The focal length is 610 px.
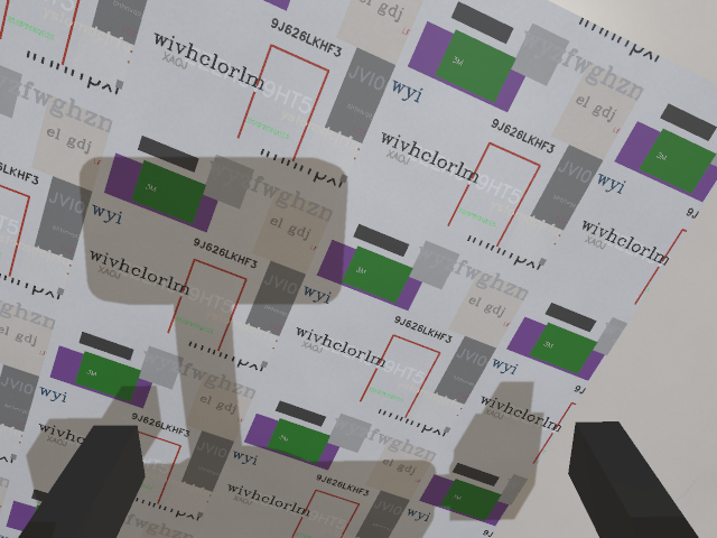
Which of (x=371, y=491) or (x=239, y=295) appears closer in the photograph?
(x=239, y=295)

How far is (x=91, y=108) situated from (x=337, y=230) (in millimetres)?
70

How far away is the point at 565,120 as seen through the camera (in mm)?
160

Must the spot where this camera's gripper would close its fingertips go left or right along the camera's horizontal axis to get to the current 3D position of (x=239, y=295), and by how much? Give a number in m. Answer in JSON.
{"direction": "left", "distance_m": 0.034}

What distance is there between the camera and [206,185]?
0.16m

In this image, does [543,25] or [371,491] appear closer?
[543,25]

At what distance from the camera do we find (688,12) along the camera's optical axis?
0.496 ft

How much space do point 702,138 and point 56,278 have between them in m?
0.18

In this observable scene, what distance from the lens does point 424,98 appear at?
0.16 meters

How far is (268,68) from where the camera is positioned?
0.15 meters

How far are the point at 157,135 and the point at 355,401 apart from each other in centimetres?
9.6

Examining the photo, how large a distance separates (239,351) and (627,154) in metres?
0.12

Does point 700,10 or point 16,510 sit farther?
point 16,510

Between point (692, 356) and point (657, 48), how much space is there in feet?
0.30

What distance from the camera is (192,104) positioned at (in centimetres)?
15.6

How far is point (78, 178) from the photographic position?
16.2 cm

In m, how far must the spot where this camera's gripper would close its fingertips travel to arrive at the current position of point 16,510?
0.13

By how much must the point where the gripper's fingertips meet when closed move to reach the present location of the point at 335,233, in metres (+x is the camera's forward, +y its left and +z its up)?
(0.024, 0.006, 0.052)

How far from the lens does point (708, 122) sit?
0.527 feet

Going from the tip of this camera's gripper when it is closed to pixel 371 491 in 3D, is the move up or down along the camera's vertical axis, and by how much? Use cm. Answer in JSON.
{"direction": "down", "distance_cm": 3.1}

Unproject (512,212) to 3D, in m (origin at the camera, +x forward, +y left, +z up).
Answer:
(0.168, -0.042, 0.016)

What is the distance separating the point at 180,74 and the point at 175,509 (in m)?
0.14

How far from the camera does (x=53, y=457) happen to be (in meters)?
0.19

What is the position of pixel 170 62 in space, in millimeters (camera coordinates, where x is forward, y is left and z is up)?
(152, 47, 51)

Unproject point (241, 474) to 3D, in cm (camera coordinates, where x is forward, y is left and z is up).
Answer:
(19.7, 3.8, -6.6)
